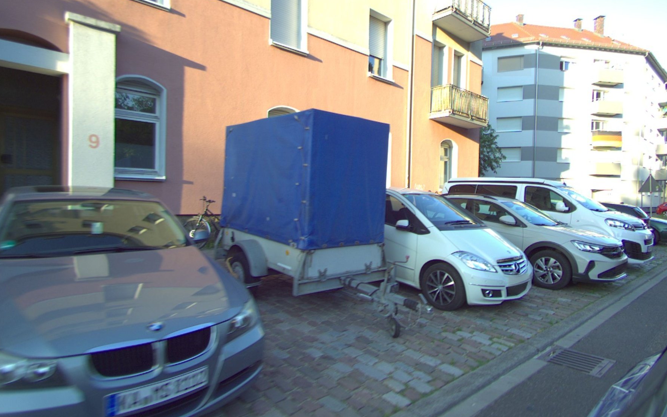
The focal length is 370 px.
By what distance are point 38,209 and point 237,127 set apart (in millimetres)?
2679

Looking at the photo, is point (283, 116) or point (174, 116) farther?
point (174, 116)

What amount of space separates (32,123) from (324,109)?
7693 mm

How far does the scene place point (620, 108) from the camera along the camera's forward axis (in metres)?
35.5

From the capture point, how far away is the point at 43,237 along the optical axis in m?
3.61

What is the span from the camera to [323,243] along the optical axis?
4.32 m

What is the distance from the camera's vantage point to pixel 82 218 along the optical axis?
14.9 feet

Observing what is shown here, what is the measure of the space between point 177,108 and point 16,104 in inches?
136

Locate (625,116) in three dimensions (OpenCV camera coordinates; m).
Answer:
(28.41, -8.63, 36.91)

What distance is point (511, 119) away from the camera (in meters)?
36.1

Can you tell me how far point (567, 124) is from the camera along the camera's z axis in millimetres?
36185

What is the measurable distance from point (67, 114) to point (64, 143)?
532 mm

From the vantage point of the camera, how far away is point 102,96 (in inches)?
271

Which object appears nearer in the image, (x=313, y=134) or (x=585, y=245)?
(x=313, y=134)

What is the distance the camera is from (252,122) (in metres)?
5.13

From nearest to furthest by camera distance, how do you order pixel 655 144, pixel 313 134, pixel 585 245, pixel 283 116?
pixel 313 134, pixel 283 116, pixel 585 245, pixel 655 144

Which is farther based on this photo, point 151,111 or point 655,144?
point 655,144

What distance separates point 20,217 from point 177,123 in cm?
486

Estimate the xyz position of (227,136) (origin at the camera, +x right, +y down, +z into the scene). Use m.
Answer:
(-1.66, -1.07, 5.73)

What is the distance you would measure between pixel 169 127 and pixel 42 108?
3032mm

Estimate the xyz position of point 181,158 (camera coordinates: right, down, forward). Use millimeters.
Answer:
(-3390, -1080, 8185)

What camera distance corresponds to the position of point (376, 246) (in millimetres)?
4911

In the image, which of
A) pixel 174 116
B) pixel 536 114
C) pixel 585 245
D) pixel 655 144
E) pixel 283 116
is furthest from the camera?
pixel 655 144
